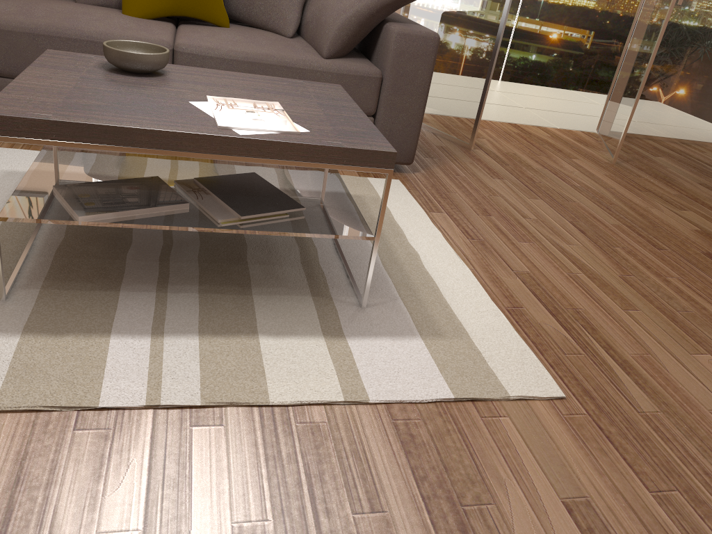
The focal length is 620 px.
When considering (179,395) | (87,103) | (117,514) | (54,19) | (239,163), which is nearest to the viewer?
(117,514)

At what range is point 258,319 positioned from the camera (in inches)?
75.4

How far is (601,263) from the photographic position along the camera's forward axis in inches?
110

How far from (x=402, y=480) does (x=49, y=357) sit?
0.96 meters

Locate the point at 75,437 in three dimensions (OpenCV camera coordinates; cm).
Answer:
(-64, 39, 140)

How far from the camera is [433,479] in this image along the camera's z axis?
4.81 feet

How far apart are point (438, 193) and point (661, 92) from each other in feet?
10.2

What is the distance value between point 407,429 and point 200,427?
522mm

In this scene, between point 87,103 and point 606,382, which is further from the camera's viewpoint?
point 606,382

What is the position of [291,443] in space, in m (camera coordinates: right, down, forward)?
(-0.16, 0.43, 1.49)

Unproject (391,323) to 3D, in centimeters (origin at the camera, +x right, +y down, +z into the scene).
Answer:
(12, 19, 203)

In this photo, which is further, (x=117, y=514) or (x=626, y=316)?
(x=626, y=316)

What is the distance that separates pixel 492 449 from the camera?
5.21 ft

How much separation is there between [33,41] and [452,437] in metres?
2.45

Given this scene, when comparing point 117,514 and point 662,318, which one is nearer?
point 117,514

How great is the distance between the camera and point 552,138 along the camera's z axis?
484 cm

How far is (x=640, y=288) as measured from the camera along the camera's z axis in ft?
8.59

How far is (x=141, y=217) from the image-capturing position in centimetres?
183

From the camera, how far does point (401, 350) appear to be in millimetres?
1904

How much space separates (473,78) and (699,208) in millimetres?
1616

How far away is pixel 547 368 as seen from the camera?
196 centimetres

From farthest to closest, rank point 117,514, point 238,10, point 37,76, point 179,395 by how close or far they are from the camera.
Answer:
point 238,10 > point 37,76 > point 179,395 > point 117,514

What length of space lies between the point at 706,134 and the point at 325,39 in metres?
4.13
